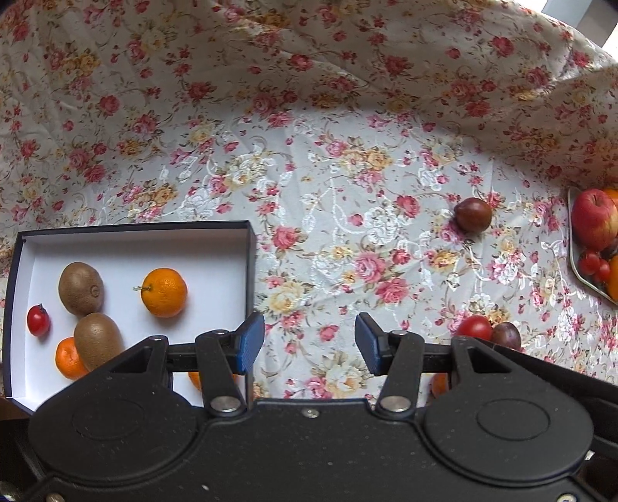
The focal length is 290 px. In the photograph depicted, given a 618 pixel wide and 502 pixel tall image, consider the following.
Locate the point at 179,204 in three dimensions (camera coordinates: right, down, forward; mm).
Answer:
(-132, -48, 265)

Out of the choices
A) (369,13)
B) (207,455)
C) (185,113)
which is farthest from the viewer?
(185,113)

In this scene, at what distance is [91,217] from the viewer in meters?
0.260

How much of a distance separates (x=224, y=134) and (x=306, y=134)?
92mm

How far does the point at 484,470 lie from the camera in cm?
3.5

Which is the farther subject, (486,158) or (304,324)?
(486,158)

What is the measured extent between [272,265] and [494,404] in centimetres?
21.1

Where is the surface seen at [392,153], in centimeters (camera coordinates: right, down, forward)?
(8.4, -10.3, 28.2)

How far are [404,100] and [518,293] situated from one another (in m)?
0.245

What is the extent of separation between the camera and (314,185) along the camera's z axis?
27.0 centimetres

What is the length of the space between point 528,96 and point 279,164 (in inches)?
11.18

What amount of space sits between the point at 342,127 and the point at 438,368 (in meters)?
0.269

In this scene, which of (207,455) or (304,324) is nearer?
(207,455)

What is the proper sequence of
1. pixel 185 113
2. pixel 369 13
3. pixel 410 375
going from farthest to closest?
pixel 185 113
pixel 369 13
pixel 410 375

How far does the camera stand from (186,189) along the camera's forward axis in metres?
0.271

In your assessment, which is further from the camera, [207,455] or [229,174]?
[229,174]

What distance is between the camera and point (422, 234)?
255 mm

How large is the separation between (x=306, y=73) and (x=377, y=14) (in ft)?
0.339

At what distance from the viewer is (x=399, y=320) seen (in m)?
0.231

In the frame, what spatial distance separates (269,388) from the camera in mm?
212

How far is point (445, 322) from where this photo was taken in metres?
0.231

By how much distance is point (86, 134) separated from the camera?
0.753 feet

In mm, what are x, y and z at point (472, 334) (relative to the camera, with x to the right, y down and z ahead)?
(132, 68, 204)
